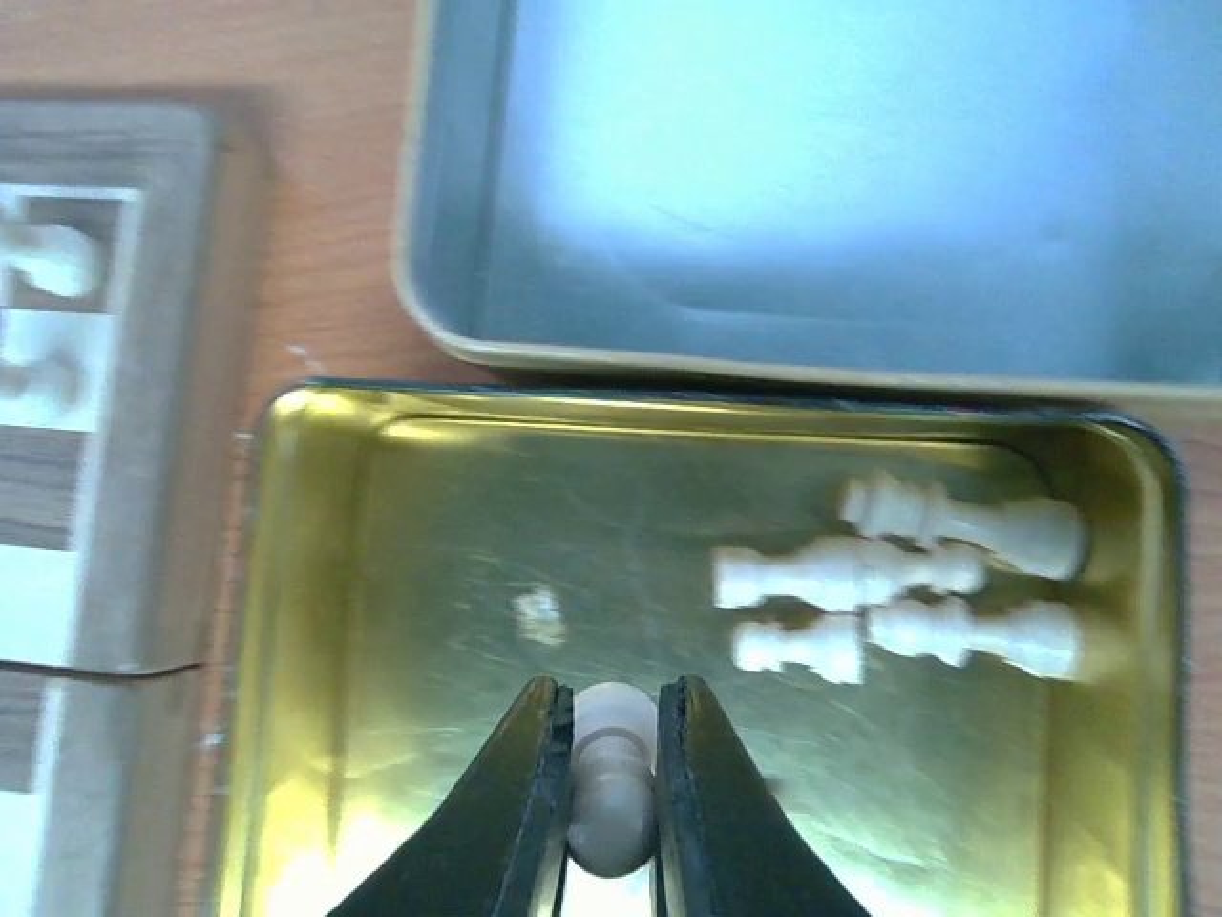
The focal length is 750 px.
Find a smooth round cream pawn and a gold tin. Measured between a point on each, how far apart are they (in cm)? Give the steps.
Smooth round cream pawn: at (613, 826), depth ~ 7.8 cm
Gold tin: at (978, 791), depth ~ 16.9 cm
Gap in the image plane ~ 9.2 cm
Depth gap = 16.9 - 7.8 = 9.1 cm
Total distance = sqrt(gap in the image plane**2 + depth gap**2) = sqrt(9.2**2 + 9.1**2) = 12.9 cm
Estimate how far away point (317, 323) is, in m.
0.206
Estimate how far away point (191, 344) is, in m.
0.186
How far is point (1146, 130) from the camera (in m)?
0.180
